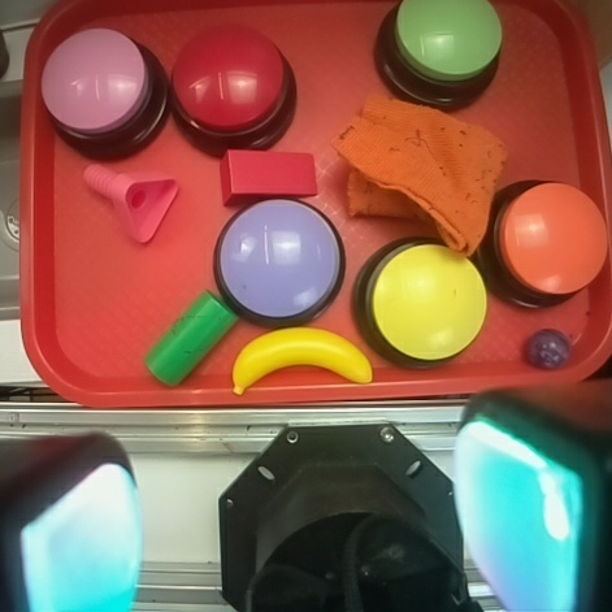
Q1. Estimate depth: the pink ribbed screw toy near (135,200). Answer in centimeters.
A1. Maybe 27.1 centimeters.

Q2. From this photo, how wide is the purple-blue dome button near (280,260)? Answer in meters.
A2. I'd put it at 0.076 meters.

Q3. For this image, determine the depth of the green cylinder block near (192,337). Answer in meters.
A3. Close to 0.261 meters.

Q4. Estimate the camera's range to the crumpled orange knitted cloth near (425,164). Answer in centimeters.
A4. Depth: 25.7 centimeters.

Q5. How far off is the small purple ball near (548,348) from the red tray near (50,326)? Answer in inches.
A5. Somewhere around 13.1 inches.

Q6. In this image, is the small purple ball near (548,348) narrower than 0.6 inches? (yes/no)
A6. no

